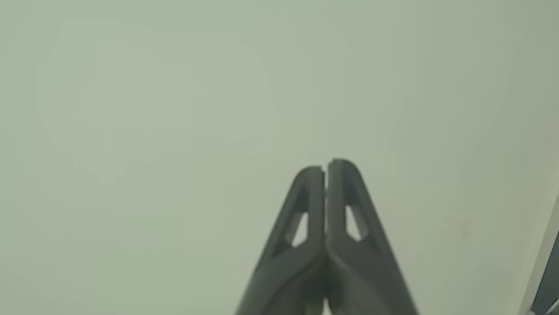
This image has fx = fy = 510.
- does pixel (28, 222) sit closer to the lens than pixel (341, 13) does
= no
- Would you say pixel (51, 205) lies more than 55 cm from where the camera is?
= yes
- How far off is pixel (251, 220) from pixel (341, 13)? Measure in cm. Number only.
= 33.9
